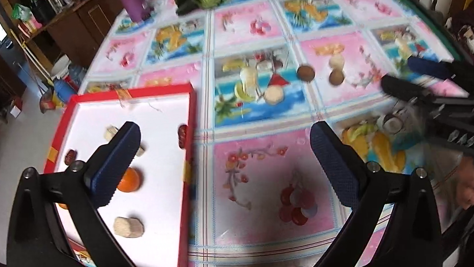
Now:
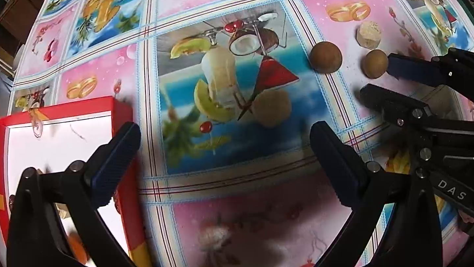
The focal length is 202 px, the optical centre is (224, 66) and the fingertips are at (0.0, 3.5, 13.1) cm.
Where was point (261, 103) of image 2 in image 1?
[269, 94]
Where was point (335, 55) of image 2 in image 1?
[311, 73]
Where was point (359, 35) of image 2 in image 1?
[330, 63]
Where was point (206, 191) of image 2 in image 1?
[235, 136]
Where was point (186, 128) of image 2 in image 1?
[228, 105]
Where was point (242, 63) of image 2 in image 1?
[262, 75]
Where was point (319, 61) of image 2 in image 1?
[301, 75]
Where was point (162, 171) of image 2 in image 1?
[211, 126]
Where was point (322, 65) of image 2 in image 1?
[303, 77]
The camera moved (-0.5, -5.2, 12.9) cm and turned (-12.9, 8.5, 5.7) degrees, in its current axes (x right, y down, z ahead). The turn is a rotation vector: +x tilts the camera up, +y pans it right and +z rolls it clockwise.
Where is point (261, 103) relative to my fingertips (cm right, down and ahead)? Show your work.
In image 1: (269, 94)
Lens distortion: small
With the camera's turn undone = (269, 94) rotated by (12.9, -8.5, -5.7) degrees = (238, 45)
Parallax in y = 45 − 103 = -58 px
Pixels from centre = 45 − 66 = -21 px
Depth = (focal length × move down − pixels from centre × move ahead) ÷ parallax = (202 × (-5.2) − (-21) × 12.9) ÷ (-58) = (-1050.4 − (-270.9)) ÷ (-58) = -779.5 ÷ (-58) = 13.4 cm
Right of the camera = (x − centre x) × depth ÷ focal length = (261 − 224) × 13.4 ÷ 202 = 2.5 cm
Down from the camera = (y − centre y) × depth ÷ focal length = (103 − 66) × 13.4 ÷ 202 = 2.5 cm
Offset = (right, down, depth) − fingertips = (2.5, 2.5, 13.4) − (0.0, 3.5, 13.1) = (2.5, -1.0, 0.3) cm
Between the fingers? maybe
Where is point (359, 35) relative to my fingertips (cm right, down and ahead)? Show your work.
In image 1: (330, 63)
Lens distortion: too large to triangulate
Depth ≈ 13.7 cm
Right of the camera ≈ 11.0 cm
Down from the camera ≈ -2.5 cm
Offset = (right, down, depth) − fingertips = (11.0, -2.5, 13.7) − (0.0, 3.5, 13.1) = (11.0, -6.0, 0.6) cm
Between the fingers? no
